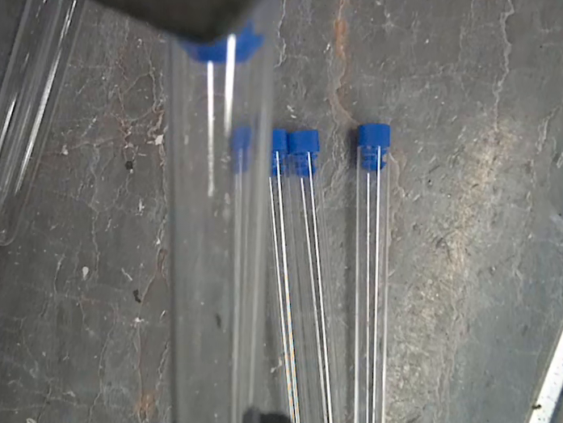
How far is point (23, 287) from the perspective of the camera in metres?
0.257

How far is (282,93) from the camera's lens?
273 mm

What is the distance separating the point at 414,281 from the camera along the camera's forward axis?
0.278 m

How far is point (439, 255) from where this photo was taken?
0.917 ft

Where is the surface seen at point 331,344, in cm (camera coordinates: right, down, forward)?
(2.2, 5.8, 27.2)

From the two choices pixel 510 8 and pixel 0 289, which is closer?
pixel 0 289

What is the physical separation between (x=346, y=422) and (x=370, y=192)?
103mm

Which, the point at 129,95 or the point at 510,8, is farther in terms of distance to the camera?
the point at 510,8

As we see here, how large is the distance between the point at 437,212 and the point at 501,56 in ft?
0.267

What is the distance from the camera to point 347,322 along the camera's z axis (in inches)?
10.80

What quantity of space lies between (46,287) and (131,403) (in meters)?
0.067

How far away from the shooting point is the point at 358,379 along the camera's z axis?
0.897ft

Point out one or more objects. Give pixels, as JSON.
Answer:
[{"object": "clear test tube", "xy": [210, 272]}]

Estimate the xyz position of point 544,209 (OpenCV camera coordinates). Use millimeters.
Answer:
(125, -3, 286)

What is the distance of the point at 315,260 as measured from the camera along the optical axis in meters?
0.272

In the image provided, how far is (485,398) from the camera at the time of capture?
0.281m
